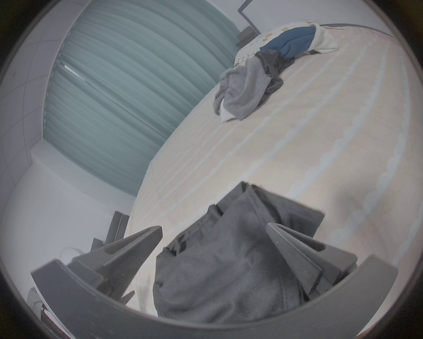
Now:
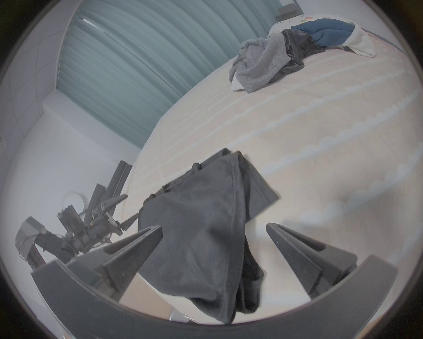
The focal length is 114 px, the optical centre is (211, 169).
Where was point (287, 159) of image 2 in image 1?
[312, 174]
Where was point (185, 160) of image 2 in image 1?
[193, 204]
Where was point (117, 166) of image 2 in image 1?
[113, 217]
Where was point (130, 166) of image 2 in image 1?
[126, 216]
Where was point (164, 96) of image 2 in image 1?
[150, 140]
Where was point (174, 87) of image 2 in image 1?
[158, 130]
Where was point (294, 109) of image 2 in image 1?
[295, 124]
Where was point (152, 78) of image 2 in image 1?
[136, 124]
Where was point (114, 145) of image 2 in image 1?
[107, 196]
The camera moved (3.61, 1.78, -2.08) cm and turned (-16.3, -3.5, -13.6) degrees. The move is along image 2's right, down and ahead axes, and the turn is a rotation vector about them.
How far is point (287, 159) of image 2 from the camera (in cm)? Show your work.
Match in image 1: (312, 174)
Lens distortion: too large to triangulate
Depth ≈ 13.0 cm
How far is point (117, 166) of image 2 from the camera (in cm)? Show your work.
Match in image 1: (113, 217)
Lens distortion: too large to triangulate
Depth ≈ 187.7 cm
